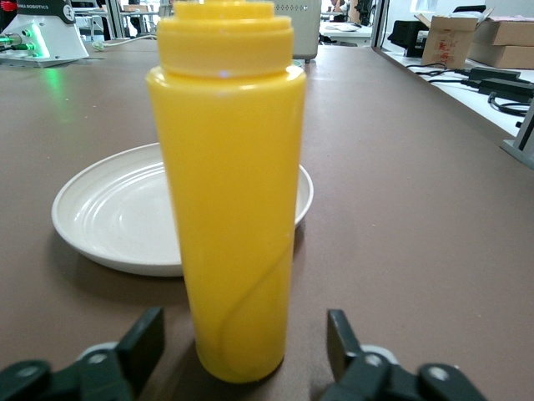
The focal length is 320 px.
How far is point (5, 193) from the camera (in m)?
0.295
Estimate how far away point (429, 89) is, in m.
0.729
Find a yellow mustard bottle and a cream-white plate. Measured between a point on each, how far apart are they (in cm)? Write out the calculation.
Yellow mustard bottle: at (227, 87), depth ≈ 7.7 cm
Cream-white plate: at (112, 212), depth ≈ 25.6 cm
Difference in the image plane ≈ 12.1 cm
Depth difference = 25.6 - 7.7 = 17.9 cm
Straight-line distance = √(difference in the image plane² + depth difference²) = √(12.1² + 17.9²) = 21.6 cm
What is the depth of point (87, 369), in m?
0.103
